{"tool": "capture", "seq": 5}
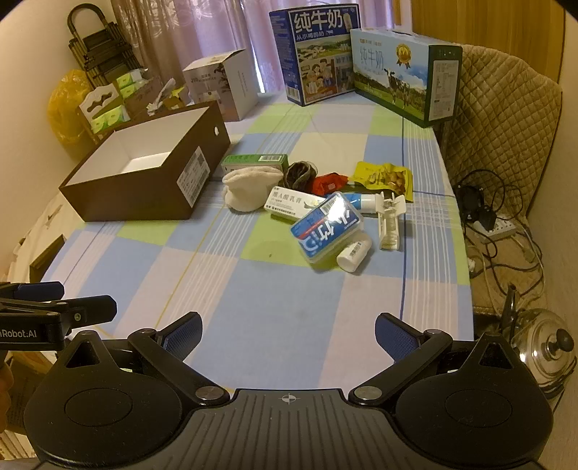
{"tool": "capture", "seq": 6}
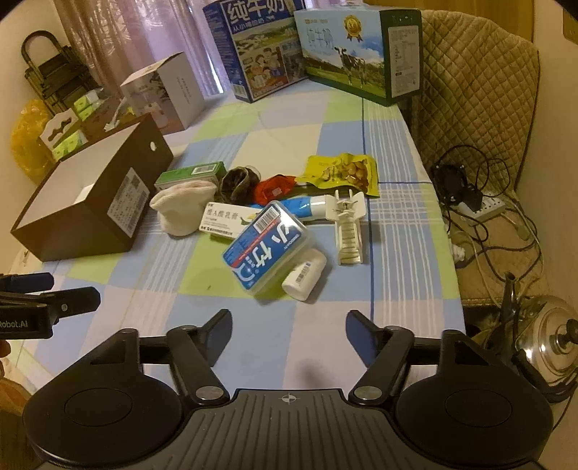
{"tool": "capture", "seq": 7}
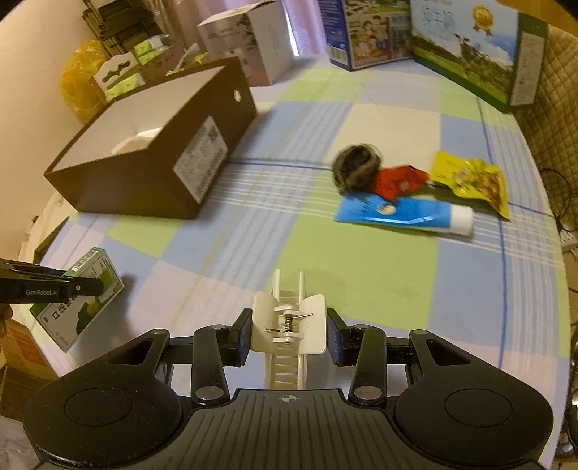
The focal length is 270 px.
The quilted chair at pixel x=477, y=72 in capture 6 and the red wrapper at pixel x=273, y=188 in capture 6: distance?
0.615 m.

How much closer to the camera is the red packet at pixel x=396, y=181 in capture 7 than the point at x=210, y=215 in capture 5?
0.188 m.

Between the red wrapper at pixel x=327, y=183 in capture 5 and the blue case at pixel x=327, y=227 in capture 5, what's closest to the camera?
The blue case.

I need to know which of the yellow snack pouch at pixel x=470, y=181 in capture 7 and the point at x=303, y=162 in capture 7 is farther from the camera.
The point at x=303, y=162 in capture 7.

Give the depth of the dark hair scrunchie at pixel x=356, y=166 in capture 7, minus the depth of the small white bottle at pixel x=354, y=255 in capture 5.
-0.055 m.

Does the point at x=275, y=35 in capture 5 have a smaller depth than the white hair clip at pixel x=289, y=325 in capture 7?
Nope.

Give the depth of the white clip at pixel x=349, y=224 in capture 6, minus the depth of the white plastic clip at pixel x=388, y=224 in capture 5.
-0.063 m.

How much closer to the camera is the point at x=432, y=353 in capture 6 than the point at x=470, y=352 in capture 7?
0.089 m.

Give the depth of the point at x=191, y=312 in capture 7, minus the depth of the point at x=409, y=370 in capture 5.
0.180 m.

